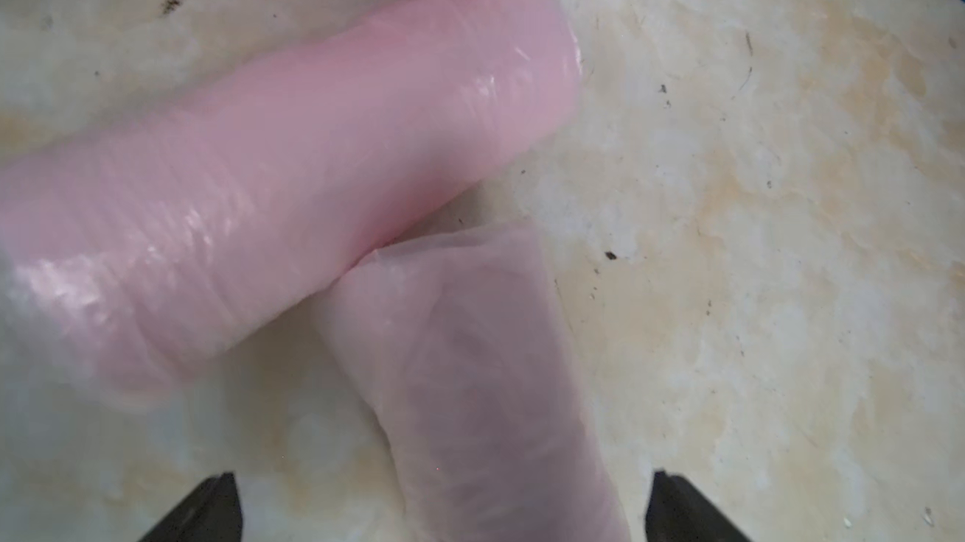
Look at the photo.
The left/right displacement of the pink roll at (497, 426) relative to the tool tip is 1.0 cm right.
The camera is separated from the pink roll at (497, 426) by 10.9 cm.
